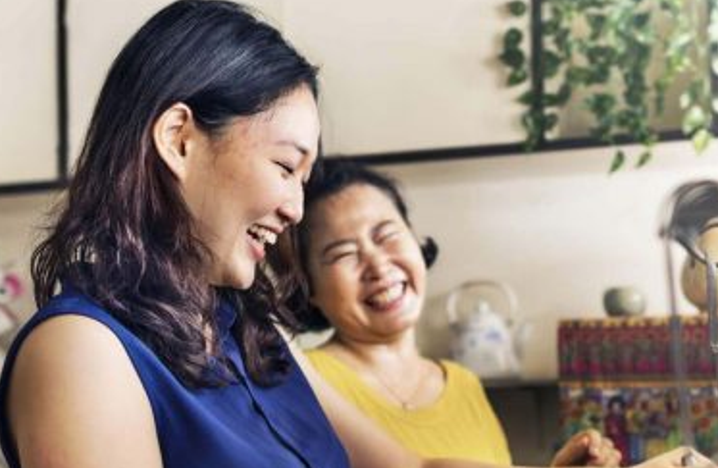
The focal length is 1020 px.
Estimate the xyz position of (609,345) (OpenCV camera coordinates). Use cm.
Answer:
(50, 22, 201)

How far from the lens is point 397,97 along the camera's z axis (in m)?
2.13

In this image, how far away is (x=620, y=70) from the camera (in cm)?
198

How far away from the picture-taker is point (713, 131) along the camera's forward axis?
193cm

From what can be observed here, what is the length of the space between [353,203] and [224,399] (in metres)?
0.67

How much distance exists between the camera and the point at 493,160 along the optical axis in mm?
2145

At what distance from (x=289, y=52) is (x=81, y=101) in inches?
52.5

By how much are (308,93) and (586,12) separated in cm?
99

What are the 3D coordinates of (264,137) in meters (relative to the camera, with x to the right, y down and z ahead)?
(-0.10, -0.10, 1.11)

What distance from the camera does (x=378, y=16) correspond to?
215 centimetres

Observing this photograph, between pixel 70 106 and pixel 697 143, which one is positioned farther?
pixel 70 106

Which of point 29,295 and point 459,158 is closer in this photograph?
point 459,158

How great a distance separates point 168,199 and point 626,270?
1.40m

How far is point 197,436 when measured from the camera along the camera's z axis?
102 centimetres

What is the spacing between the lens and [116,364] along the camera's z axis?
0.95m

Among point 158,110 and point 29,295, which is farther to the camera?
point 29,295

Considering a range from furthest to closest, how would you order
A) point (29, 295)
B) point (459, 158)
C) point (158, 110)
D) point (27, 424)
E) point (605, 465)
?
point (29, 295) → point (459, 158) → point (605, 465) → point (158, 110) → point (27, 424)

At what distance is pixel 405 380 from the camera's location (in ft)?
5.84

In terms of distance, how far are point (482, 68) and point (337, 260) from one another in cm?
59

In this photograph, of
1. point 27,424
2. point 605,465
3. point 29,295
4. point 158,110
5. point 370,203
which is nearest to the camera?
point 27,424

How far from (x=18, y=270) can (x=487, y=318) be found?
1.31 m

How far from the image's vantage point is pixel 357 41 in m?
2.16

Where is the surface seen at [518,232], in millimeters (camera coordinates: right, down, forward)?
(371, -5, 2350)
